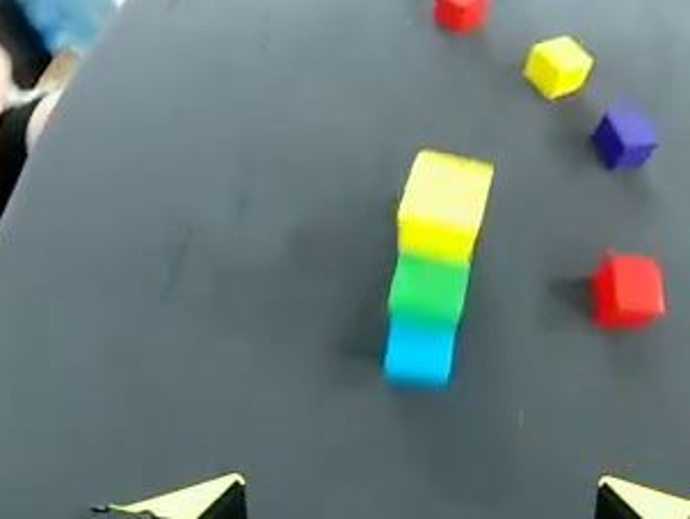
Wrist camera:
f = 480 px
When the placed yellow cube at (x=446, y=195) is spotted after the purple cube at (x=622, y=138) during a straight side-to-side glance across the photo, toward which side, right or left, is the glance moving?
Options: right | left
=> left
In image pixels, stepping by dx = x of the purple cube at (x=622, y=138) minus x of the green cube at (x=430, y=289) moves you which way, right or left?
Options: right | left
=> right
